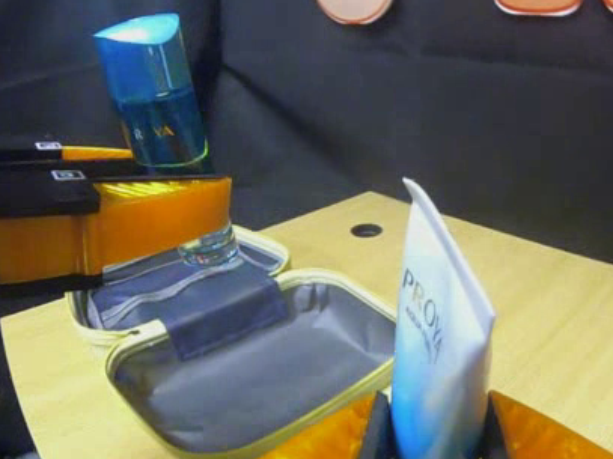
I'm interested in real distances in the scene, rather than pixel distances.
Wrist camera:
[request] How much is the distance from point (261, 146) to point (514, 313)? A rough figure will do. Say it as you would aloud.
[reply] Seventy-four centimetres
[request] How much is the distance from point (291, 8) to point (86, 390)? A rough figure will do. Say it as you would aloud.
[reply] Seventy-nine centimetres
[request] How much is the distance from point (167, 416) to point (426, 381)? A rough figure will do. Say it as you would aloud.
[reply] Thirty-nine centimetres
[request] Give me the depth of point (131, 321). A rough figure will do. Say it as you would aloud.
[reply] Fifty-three centimetres
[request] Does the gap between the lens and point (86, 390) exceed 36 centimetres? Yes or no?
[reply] Yes
